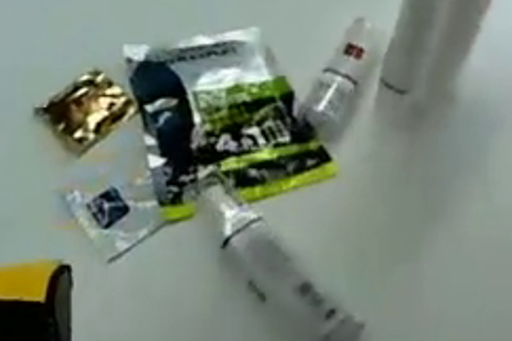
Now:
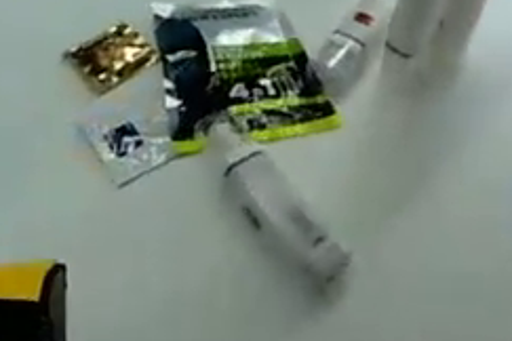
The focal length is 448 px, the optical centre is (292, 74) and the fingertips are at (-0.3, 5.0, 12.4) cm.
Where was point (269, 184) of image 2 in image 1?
[271, 253]
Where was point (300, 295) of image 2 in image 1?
out of view
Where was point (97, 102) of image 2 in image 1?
[76, 164]
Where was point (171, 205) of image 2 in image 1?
[166, 279]
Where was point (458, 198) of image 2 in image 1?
[461, 241]
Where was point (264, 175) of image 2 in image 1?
[265, 245]
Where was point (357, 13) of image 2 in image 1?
[345, 45]
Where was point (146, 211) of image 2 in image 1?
[140, 287]
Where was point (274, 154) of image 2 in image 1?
[271, 216]
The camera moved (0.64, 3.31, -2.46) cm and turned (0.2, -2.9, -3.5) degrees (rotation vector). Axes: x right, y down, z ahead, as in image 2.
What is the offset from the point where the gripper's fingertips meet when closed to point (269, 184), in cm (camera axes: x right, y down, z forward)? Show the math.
Match in image 1: (271, 253)
Lens distortion: too large to triangulate
Depth ≈ 24.1 cm
Right of the camera ≈ -1.3 cm
Down from the camera ≈ 6.1 cm
Offset = (right, down, depth) − fingertips = (-1.3, 6.1, 24.1) − (-0.3, 5.0, 12.4) = (-1.0, 1.1, 11.7) cm
Between the fingers? no
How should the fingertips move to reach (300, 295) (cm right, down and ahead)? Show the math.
Match in image 1: out of view, so can't triangulate
Depth ≈ 22.3 cm
Right of the camera ≈ 0.4 cm
Down from the camera ≈ 12.1 cm
Offset = (right, down, depth) − fingertips = (0.4, 12.1, 22.3) − (-0.3, 5.0, 12.4) = (0.7, 7.1, 9.9) cm
Between the fingers? no
